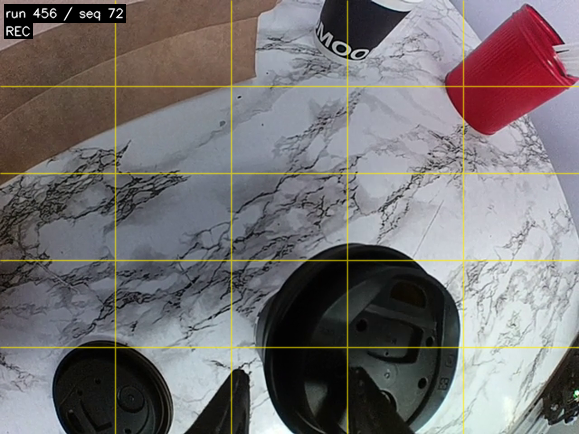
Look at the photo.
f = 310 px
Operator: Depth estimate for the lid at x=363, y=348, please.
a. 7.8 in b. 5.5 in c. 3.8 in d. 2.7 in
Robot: c
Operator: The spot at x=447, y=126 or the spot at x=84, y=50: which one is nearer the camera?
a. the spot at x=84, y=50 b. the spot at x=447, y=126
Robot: a
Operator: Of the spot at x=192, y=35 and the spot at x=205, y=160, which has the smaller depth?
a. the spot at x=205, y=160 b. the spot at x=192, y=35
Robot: b
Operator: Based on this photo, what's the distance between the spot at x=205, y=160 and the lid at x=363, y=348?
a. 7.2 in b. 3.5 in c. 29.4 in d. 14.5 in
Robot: a
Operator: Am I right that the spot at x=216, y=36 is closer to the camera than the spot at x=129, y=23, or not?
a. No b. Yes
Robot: a
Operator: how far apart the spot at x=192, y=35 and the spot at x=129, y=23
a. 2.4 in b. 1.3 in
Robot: a
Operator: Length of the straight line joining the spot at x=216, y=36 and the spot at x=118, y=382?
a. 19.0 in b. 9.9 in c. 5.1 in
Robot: b
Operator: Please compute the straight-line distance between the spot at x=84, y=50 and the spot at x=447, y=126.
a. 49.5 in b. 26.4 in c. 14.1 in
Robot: c
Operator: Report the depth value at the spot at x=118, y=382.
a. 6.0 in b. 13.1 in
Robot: a
